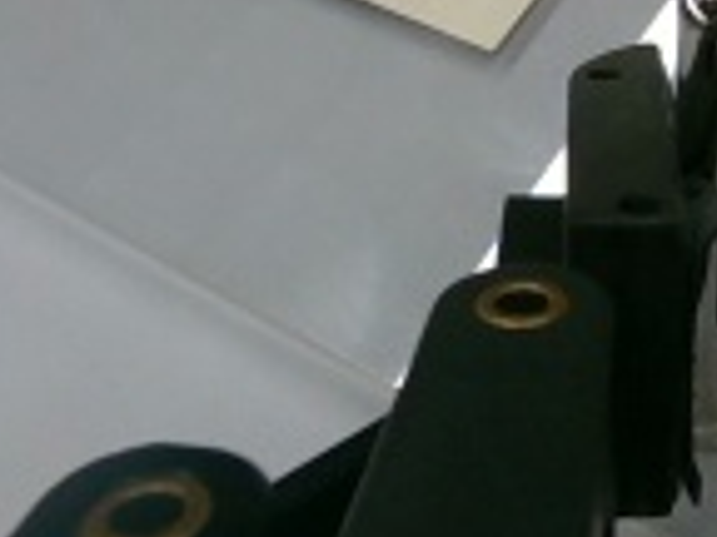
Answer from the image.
**Question:** Tell me the distance from the viewpoint to the spot at pixel [520, 181]. Use a full sentence.
**Answer:** Looking through the camera, the spot at pixel [520, 181] is about 0.143 meters away.

**Question:** How far is the spot at pixel [649, 141] from where the picture was taken? Use a full sentence.
**Answer:** From the viewpoint of this photo, the spot at pixel [649, 141] is 0.088 meters away.

**Question:** Assess if the spot at pixel [595, 445] is at a larger distance from the camera than the spot at pixel [82, 454].
**Answer:** Nope.

**Question:** What is the depth value of the spot at pixel [271, 176]? Use a full sentence.
**Answer:** From where the picture was taken, the spot at pixel [271, 176] is about 0.159 meters away.

**Question:** What's the camera's distance to the spot at pixel [390, 106]? Use a full sentence.
**Answer:** The camera is separated from the spot at pixel [390, 106] by 0.159 meters.

**Question:** Estimate the distance between the camera and the spot at pixel [420, 196]. Use a full sentence.
**Answer:** Seen from the camera, the spot at pixel [420, 196] lies at a depth of 0.148 meters.

